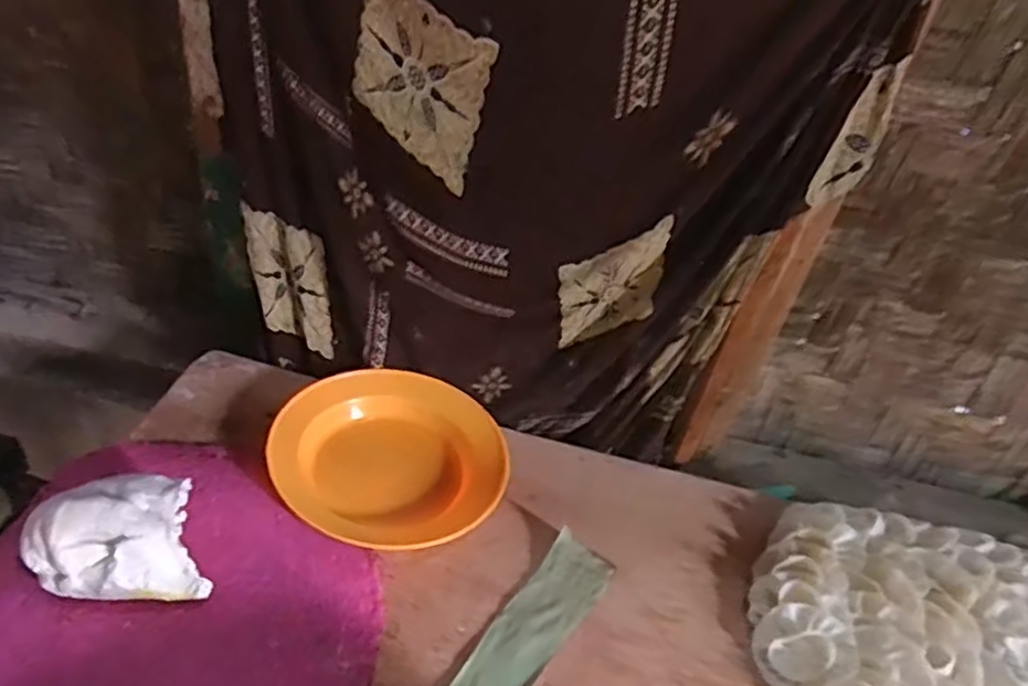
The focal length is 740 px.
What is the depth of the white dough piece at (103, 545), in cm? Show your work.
Opposite edges: (18, 553), (190, 555)
Real size ≈ 13.4 cm
Size in the image = √((190 − 18)² + (555 − 553)²) = 172 px
Distance from the camera = focal length × real size ÷ size in the image = 740 × 13.4 ÷ 172 = 57.7 cm
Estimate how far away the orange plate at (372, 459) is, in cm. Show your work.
Opposite edges: (264, 459), (509, 459)
Real size ≈ 23.3 cm
Size in the image = 509 − 264 = 245 px
Distance from the camera = focal length × real size ÷ size in the image = 740 × 23.3 ÷ 245 = 70.4 cm
